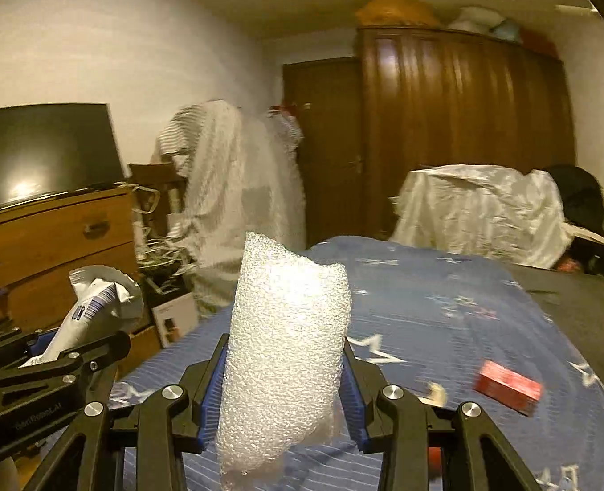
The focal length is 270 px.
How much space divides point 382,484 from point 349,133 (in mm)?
3144

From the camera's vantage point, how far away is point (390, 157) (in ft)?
7.585

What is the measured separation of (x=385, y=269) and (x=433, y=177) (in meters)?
0.955

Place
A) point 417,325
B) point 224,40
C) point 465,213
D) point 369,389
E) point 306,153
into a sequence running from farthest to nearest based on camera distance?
1. point 306,153
2. point 224,40
3. point 465,213
4. point 417,325
5. point 369,389

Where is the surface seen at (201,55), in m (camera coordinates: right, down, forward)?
(-0.873, -1.775, 1.935)

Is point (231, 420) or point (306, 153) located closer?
point (231, 420)

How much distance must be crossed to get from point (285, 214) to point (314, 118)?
1413 mm

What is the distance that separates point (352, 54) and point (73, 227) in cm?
322.6

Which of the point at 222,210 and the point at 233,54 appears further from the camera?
the point at 233,54

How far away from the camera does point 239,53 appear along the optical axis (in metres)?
2.423

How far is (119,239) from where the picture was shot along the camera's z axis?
1.001m

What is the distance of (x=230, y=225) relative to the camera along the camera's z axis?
169.5cm

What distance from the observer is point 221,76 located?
2243mm

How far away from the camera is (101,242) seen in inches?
36.00

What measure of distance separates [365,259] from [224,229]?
0.946 metres

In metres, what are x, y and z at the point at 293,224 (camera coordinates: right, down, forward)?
(-0.077, -0.196, 2.593)

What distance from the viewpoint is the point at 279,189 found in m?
2.306

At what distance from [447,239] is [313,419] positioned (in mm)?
1730

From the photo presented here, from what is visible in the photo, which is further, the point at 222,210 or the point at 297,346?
the point at 222,210

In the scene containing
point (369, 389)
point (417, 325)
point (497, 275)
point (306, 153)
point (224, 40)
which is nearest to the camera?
point (369, 389)

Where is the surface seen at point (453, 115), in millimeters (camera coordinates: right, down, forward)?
(1337, -1159, 1936)

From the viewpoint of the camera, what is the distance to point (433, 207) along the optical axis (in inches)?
63.00

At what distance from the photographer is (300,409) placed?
0.300ft
